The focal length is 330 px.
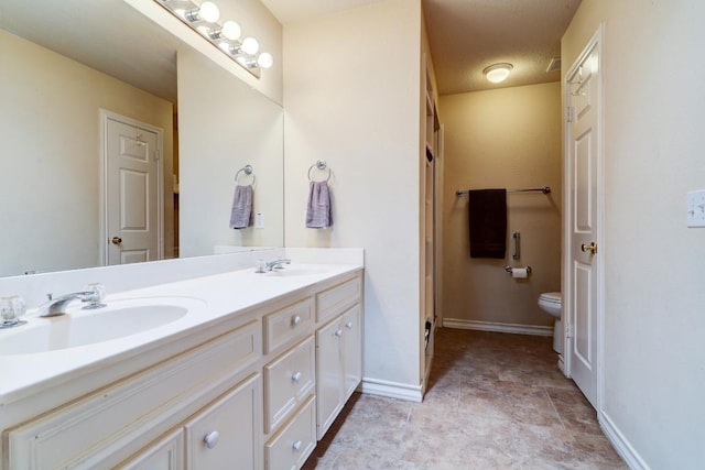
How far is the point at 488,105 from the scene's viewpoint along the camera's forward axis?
10.6 feet

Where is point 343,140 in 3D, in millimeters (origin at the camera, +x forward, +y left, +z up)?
(2025, 58, 586)

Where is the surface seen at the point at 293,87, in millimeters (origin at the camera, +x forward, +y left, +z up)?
(2152, 387, 970)

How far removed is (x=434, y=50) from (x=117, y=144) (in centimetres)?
229

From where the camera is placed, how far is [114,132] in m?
1.19

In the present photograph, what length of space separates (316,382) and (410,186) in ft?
3.77

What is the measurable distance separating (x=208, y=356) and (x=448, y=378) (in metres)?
1.86

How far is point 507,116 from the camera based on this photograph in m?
3.16

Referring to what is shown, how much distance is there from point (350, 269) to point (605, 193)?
134 cm

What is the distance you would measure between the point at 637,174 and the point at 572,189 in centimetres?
79

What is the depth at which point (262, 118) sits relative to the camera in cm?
204

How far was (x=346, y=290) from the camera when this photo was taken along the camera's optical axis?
1.75 metres

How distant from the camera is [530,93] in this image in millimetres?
3092

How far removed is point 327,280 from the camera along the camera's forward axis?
149cm

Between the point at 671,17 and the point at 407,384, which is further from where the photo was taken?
the point at 407,384

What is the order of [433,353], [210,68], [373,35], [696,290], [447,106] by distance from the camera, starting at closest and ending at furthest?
1. [696,290]
2. [210,68]
3. [373,35]
4. [433,353]
5. [447,106]

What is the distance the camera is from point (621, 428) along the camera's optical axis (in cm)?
146

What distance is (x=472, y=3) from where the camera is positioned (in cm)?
199

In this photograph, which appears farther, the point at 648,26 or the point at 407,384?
the point at 407,384

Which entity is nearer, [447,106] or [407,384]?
[407,384]

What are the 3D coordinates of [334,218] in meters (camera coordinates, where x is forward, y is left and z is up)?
(2.05, 0.11, 0.10)

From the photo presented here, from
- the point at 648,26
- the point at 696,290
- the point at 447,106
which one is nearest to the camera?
the point at 696,290

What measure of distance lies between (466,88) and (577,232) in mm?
1877
